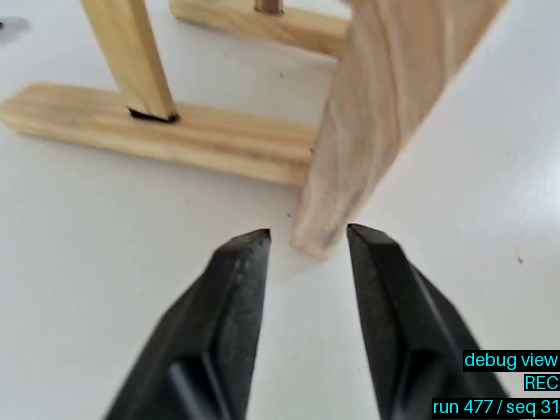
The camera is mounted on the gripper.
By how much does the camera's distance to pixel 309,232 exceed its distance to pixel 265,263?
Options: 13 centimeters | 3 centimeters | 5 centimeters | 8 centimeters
5 centimeters

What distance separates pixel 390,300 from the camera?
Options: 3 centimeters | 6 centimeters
6 centimeters

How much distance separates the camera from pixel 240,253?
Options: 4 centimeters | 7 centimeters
7 centimeters

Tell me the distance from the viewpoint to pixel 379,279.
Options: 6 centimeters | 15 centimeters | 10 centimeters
6 centimeters

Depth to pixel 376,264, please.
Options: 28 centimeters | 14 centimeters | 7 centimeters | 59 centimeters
7 centimeters

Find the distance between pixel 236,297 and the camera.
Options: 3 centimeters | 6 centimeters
6 centimeters

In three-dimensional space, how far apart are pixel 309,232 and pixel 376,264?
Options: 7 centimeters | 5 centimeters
7 centimeters

